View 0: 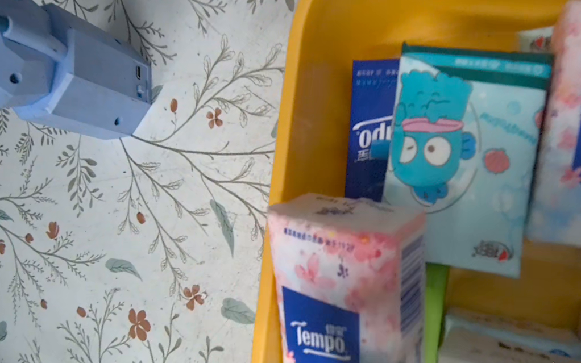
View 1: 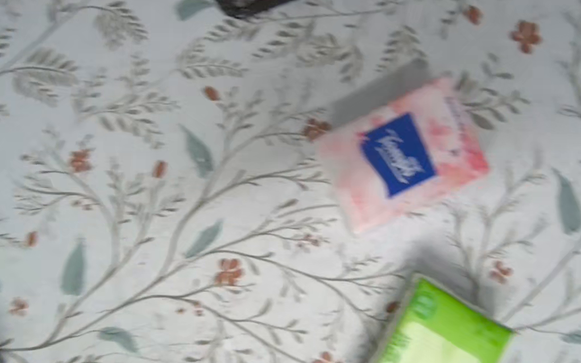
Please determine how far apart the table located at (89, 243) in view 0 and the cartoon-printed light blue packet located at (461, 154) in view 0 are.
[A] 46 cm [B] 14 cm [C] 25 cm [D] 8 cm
C
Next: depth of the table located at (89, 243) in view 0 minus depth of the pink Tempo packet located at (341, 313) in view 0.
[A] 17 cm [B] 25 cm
A
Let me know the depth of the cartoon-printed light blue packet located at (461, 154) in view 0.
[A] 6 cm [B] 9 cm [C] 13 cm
C
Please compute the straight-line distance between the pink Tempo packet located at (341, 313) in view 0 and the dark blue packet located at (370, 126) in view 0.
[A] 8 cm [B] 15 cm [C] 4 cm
A
